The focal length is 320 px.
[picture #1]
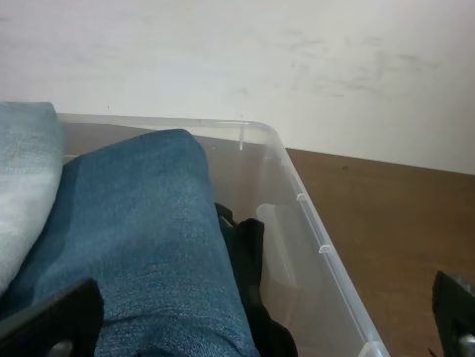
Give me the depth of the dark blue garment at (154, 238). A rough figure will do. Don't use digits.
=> Sixteen centimetres.
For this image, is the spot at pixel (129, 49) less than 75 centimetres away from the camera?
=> Yep.
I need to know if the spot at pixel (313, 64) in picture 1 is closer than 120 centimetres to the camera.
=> Yep.
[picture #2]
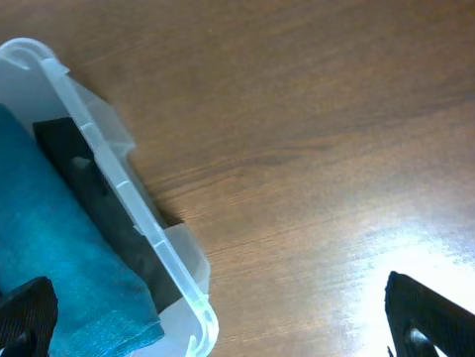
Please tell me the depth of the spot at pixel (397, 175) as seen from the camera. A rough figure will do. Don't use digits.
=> Thirty-five centimetres.
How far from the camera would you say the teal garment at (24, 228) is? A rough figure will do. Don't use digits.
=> Twenty-three centimetres.
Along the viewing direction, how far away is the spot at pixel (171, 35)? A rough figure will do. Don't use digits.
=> Thirty-six centimetres.
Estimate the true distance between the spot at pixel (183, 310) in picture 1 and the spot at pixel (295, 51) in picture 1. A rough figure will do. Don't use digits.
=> Fifty-two centimetres.
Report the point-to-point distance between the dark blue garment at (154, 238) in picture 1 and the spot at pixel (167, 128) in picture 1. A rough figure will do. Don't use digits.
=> Eighteen centimetres.
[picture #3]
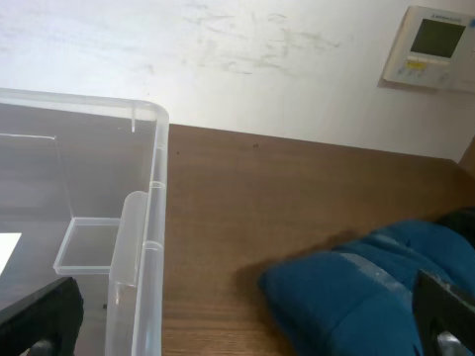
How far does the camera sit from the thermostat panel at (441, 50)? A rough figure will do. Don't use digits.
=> Fifty-eight centimetres.
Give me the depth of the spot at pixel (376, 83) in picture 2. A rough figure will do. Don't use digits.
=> Thirty-five centimetres.
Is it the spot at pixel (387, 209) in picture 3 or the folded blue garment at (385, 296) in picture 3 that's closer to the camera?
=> The folded blue garment at (385, 296) in picture 3.
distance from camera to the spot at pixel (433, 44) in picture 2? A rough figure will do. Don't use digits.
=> Thirty-five centimetres.
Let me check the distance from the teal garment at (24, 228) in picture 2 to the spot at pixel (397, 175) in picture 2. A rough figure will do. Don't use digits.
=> Thirty-six centimetres.
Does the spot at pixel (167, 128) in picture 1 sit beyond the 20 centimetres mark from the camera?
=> Yep.
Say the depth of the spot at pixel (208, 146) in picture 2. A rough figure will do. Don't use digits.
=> Thirty-six centimetres.
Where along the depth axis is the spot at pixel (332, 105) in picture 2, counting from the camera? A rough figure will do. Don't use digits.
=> Thirty-five centimetres.
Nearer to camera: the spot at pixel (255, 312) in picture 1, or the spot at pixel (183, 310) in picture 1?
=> The spot at pixel (183, 310) in picture 1.
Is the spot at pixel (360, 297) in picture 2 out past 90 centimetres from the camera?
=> Nope.
